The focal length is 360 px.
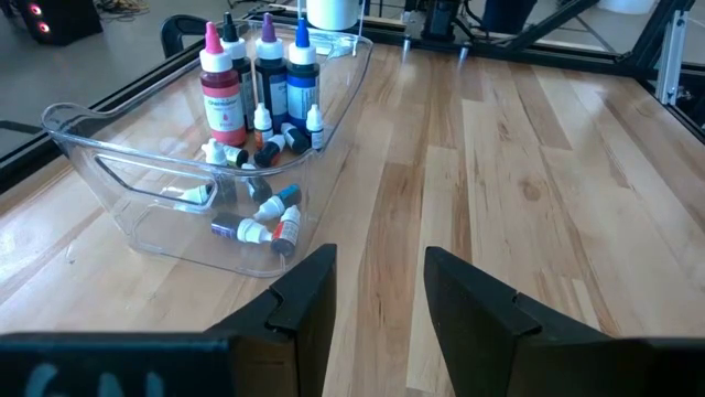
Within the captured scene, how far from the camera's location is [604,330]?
0.816 ft

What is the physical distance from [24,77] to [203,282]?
3.254 metres

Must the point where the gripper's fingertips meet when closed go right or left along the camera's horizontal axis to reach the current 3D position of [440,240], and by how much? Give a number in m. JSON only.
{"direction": "right", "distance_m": 0.063}

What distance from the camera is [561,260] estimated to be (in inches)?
11.67

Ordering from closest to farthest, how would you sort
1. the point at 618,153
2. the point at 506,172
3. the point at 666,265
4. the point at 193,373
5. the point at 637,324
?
1. the point at 193,373
2. the point at 637,324
3. the point at 666,265
4. the point at 506,172
5. the point at 618,153

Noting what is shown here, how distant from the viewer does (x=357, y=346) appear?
228 millimetres

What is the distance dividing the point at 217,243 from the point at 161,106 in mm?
260

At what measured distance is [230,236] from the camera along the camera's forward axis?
0.282 m

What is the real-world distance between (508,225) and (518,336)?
11.39 inches

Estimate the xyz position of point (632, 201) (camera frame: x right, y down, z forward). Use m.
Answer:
(0.288, -0.001, 0.365)

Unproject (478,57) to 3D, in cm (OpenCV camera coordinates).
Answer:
(23.5, -27.3, 67.3)

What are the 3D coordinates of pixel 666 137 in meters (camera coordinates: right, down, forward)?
(0.424, -0.088, 0.479)

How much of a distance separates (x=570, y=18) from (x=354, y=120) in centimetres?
47.9

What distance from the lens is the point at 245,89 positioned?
0.367 m

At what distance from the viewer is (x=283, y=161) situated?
37.6 cm

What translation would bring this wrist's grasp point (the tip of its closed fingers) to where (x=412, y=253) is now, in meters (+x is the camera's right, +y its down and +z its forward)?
(0.037, 0.023, 0.183)

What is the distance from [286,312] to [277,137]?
0.331 m

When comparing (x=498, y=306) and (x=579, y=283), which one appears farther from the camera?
(x=579, y=283)

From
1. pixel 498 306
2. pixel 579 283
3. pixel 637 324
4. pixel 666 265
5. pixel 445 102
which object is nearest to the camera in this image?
pixel 498 306

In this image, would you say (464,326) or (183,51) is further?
(183,51)

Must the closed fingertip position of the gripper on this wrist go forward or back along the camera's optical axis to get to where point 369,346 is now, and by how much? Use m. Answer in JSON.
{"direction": "forward", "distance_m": 0.119}

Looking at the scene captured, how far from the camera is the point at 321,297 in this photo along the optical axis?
0.074 m

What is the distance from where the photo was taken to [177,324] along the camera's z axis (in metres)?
0.231

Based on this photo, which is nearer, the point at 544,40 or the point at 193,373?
the point at 193,373

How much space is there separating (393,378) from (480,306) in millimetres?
167

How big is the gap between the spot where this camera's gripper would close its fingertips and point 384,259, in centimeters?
17.8

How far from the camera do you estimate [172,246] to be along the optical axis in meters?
0.279
